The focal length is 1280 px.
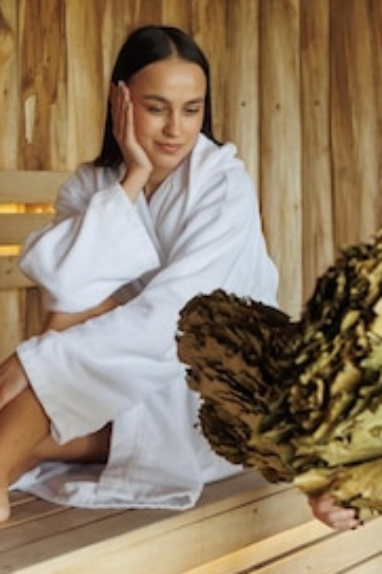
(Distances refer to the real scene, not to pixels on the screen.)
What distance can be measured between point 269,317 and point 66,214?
1221 millimetres

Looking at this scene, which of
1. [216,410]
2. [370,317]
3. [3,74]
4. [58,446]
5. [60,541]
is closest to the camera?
[370,317]

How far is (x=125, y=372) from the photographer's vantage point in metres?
2.63

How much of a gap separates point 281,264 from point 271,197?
233 mm

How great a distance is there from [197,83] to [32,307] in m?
1.37

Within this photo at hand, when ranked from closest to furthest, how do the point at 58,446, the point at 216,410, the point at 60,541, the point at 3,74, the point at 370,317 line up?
the point at 370,317
the point at 216,410
the point at 60,541
the point at 58,446
the point at 3,74

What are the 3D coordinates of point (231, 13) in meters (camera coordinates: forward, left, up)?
(4.44, -0.14, 0.94)

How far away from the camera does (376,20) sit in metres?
4.10

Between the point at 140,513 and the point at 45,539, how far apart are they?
0.26 meters

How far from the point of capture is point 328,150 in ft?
13.9

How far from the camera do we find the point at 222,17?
445cm

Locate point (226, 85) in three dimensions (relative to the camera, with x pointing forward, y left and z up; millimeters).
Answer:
(4442, -125, 692)

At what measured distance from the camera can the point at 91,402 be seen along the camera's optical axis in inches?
102

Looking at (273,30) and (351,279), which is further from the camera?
(273,30)

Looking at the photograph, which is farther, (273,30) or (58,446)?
(273,30)

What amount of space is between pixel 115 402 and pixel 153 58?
0.76 meters

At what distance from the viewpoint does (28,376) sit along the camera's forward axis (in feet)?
8.35

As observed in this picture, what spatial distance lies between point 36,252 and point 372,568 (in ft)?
3.75

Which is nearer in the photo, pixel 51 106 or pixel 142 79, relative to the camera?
pixel 142 79

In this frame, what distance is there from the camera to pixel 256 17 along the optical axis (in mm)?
4412

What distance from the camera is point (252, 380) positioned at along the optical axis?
1736 mm

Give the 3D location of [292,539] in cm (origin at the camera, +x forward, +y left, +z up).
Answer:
(280, -22, -56)

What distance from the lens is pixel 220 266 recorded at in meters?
2.79
